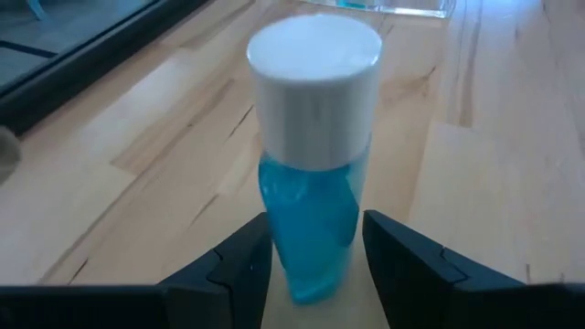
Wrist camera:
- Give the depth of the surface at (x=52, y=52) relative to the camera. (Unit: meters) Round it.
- It's roughly 2.03 m from the lens.
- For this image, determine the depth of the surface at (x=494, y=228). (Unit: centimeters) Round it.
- Roughly 12 cm.
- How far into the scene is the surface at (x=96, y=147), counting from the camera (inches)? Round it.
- 7 in or so.
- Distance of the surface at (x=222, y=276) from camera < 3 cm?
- no
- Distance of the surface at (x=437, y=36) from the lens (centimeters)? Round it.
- Somewhere near 22 cm.
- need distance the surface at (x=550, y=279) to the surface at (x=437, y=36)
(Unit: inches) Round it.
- My estimate is 7 in.
